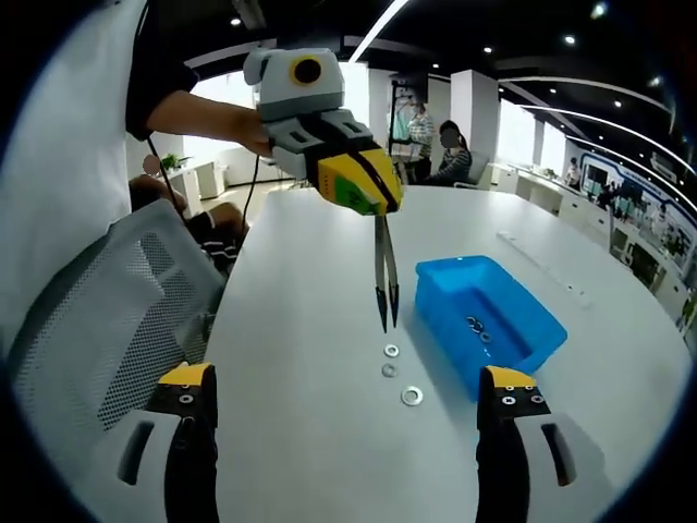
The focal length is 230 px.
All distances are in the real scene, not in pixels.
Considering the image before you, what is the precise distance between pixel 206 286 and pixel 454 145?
7.731 ft

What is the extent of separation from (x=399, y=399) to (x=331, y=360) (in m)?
0.07

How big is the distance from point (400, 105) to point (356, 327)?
81.16 inches

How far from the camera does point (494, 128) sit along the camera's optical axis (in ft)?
10.33

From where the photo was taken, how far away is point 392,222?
19.77 inches

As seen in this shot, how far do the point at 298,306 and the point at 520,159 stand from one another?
596.5cm

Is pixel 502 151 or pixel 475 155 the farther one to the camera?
pixel 502 151

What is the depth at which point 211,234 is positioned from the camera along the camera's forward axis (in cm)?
90.1

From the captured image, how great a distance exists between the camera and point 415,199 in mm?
668

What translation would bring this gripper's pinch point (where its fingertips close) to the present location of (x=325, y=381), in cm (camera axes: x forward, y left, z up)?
(6.1, 2.6, -4.2)

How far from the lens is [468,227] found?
0.50m

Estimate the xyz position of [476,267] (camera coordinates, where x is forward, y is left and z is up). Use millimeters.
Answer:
(282, -174, -2)

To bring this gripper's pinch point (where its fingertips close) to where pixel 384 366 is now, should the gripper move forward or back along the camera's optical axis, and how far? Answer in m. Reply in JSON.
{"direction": "forward", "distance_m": 0.076}

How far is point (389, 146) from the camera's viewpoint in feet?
5.95

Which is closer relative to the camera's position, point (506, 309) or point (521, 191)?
point (506, 309)

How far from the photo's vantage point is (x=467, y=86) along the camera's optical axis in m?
2.78

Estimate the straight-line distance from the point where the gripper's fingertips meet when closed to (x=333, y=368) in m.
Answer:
0.08

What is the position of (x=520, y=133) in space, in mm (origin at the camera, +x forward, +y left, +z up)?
(3568, -3960, 3082)

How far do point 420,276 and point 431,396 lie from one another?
130 millimetres

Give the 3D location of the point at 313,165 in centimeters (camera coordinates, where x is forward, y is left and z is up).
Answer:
(13.6, 2.3, 6.5)

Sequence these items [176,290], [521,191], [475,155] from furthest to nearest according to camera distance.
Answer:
[521,191], [475,155], [176,290]

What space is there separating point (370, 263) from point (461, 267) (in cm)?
14.0

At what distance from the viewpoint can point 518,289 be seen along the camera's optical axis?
0.22 meters

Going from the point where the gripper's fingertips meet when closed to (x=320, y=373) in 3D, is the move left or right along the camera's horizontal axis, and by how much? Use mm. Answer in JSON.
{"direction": "left", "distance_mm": 31}

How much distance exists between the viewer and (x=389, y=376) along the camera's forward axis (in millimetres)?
192

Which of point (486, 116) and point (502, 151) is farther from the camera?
point (502, 151)

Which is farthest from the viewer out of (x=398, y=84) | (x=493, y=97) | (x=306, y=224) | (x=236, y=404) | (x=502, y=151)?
(x=502, y=151)
